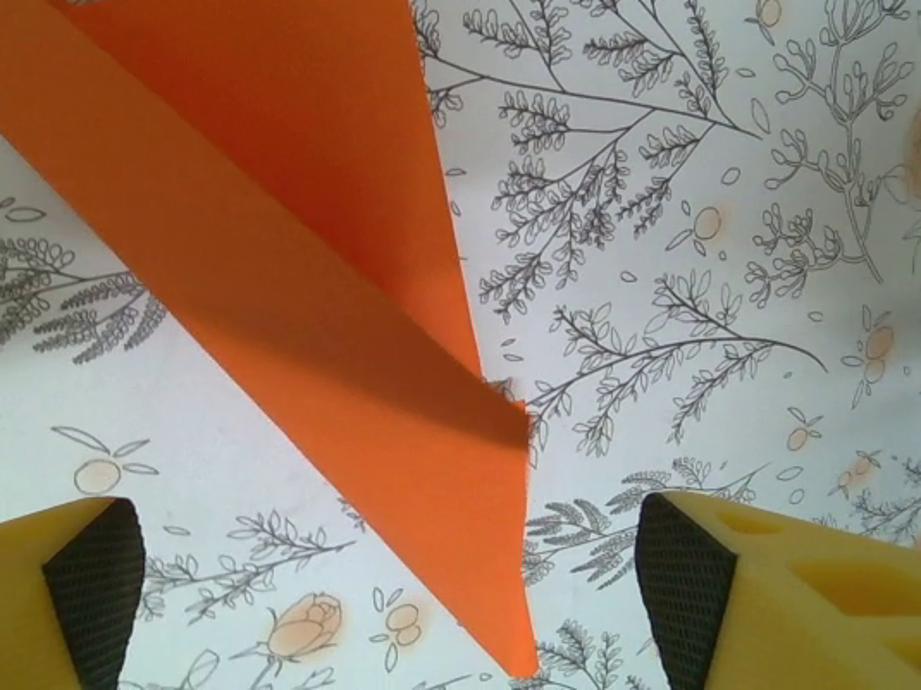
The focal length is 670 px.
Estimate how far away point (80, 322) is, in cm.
12.6
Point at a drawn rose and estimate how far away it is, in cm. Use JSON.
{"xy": [307, 628], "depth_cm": 16.2}
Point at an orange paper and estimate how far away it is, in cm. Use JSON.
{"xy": [229, 117], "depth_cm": 11.8}
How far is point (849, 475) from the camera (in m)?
0.231
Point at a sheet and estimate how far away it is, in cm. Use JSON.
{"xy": [670, 54], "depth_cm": 16.0}
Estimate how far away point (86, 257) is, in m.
0.124
